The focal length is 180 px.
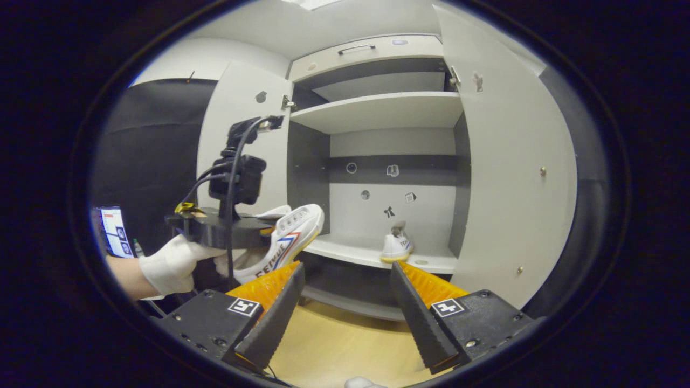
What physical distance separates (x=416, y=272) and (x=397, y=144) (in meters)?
0.561

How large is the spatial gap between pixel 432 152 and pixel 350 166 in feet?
1.040

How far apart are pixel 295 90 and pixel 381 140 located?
0.375 m

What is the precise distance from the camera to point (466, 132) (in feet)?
1.126

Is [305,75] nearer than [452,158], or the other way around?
[305,75]

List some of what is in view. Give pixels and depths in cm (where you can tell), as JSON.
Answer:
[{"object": "shelved sneaker", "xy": [396, 245], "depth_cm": 36.4}, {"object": "low dark shelf", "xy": [345, 302], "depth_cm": 45.2}, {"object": "screen", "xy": [114, 231]}]

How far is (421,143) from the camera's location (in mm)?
541

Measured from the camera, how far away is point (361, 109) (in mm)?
412

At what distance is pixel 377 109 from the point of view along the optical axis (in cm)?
40.6

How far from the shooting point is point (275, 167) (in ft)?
1.414

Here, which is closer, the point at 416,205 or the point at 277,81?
the point at 277,81

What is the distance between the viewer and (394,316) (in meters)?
0.367

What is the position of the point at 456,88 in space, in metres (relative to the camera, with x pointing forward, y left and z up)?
(0.246, -0.247, 0.281)

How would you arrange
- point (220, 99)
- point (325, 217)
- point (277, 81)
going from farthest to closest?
point (325, 217), point (277, 81), point (220, 99)

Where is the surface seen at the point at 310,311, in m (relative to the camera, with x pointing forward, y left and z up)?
(0.510, 0.136, -0.488)

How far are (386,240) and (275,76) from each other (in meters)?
0.611

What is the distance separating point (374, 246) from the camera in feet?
1.761

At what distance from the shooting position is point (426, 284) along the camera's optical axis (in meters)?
0.098
